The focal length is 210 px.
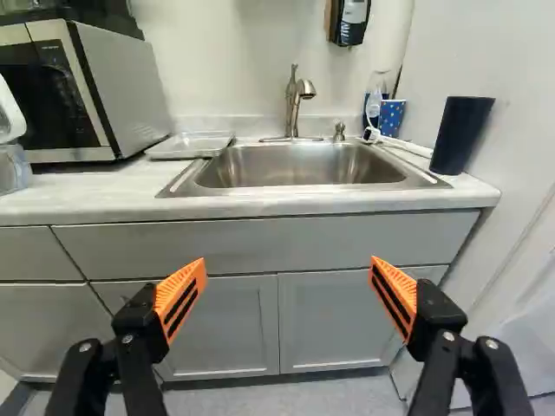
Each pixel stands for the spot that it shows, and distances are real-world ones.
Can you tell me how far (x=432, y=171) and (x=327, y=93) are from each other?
557 millimetres

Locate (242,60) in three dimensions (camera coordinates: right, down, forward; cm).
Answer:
(-16.5, -59.6, 78.4)

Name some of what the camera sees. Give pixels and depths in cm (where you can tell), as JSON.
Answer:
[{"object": "dark navy cup", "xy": [461, 137], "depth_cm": 45.8}, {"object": "sink", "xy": [296, 166], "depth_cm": 84.3}, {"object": "microwave", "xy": [62, 91], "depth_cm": 44.9}, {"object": "shallow clear tray", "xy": [191, 144]}, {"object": "faucet", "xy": [296, 100]}, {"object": "blue dotted cup", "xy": [389, 118], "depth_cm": 75.4}]

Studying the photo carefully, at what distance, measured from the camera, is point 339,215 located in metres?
0.437

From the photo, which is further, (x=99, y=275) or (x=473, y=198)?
(x=99, y=275)

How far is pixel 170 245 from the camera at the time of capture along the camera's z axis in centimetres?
44.4

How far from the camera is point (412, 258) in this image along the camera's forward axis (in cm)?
51.2

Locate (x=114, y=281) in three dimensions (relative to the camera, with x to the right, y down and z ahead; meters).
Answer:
(-0.410, 0.156, 0.491)

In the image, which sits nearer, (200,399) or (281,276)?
(281,276)

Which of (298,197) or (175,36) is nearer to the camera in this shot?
(298,197)

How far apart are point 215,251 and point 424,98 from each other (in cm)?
78.4

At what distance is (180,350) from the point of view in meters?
0.683

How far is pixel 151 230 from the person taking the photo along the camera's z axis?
1.380 feet

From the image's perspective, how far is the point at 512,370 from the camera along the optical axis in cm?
8.6

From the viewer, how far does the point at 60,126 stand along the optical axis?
0.484 m

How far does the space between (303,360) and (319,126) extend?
3.088 ft

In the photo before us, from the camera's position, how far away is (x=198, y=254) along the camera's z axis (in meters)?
0.462

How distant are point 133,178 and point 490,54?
0.872 m
